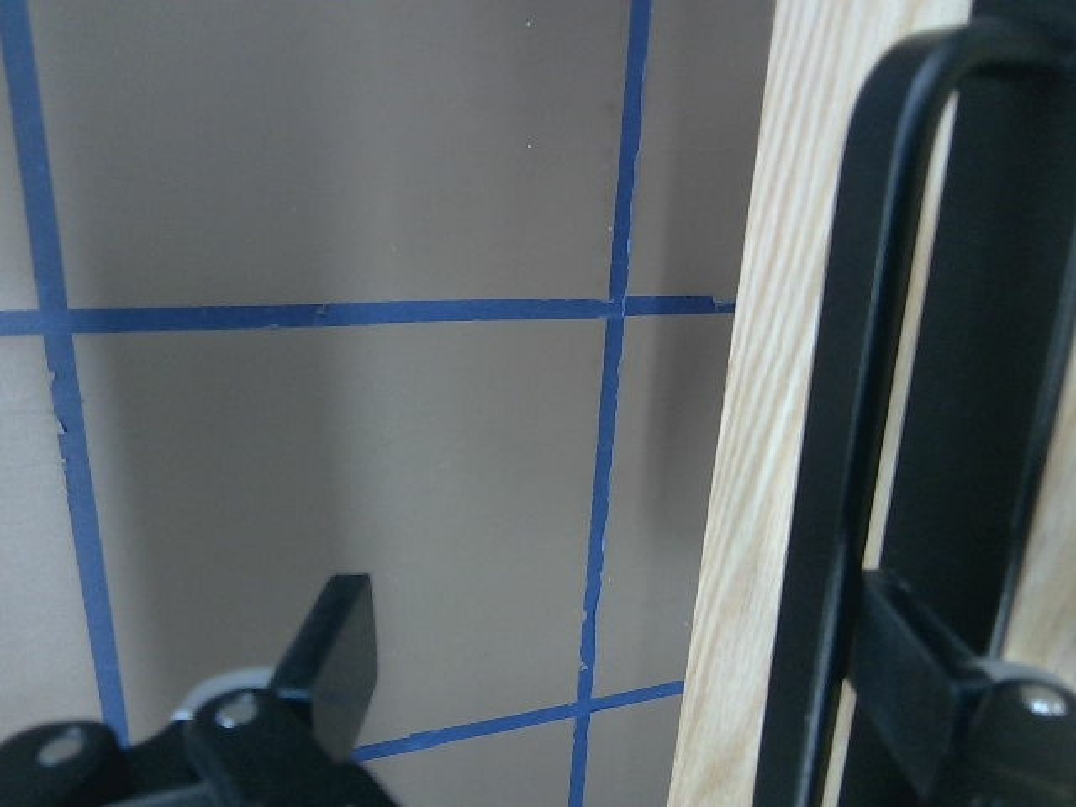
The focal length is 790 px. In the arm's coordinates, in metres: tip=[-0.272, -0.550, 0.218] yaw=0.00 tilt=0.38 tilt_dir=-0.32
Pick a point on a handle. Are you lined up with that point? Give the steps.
Handle: at (851, 421)
Where the gripper would land: (416, 345)
Error right in the picture: about 0.027 m
Error up in the picture: about 0.044 m, ignoring height (the point only appears below the landing spot because of the viewpoint)
Picture right, in the arm's axes = (cos(yaw), sin(yaw)) = (cos(0.00), sin(0.00)) = (1.000, 0.000)
Picture up, in the arm's axes = (-sin(yaw), cos(yaw)) = (0.000, 1.000)
Move = error right * picture right + error up * picture up = 0.027 * (1.000, 0.000) + 0.044 * (0.000, 1.000) = (0.027, 0.044) m
Goal = tip + move = (-0.272, -0.550) + (0.027, 0.044) = (-0.245, -0.506) m
Length of the move = sqrt(0.027^2 + 0.044^2) = 0.052 m
Lined up (within 0.02 m)? 0.052 >= 0.02, so no
